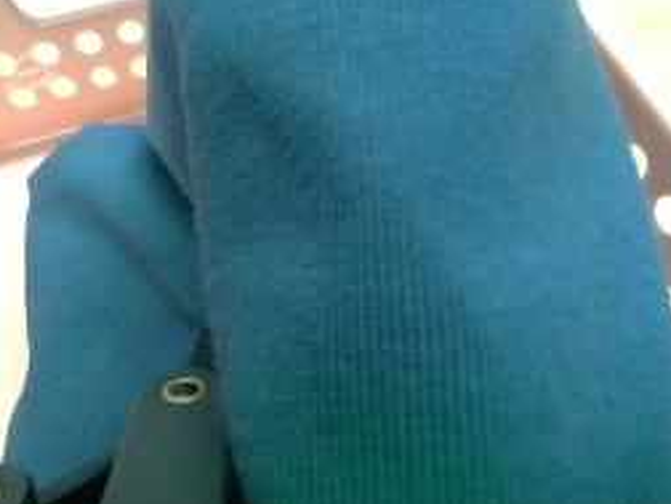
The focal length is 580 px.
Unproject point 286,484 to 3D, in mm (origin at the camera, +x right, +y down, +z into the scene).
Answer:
(-5, 25, 61)

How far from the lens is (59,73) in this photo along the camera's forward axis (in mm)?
205

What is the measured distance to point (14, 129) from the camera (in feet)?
0.70

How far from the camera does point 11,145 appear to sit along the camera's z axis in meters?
0.22

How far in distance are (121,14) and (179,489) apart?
0.592 feet

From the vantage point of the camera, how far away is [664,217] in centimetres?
13.3

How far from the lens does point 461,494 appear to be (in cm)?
5.6

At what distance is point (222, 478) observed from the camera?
0.07m

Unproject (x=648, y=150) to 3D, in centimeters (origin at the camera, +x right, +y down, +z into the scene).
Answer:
(7.0, -2.3, 13.3)

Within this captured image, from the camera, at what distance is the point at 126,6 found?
19.5cm

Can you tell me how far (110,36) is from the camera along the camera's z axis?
0.658ft

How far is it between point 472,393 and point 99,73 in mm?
200

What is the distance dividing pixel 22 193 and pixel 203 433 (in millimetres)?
178

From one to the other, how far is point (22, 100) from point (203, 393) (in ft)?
0.57

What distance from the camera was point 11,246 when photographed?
0.20 meters

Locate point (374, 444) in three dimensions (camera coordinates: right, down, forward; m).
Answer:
(0.004, 0.019, 0.058)
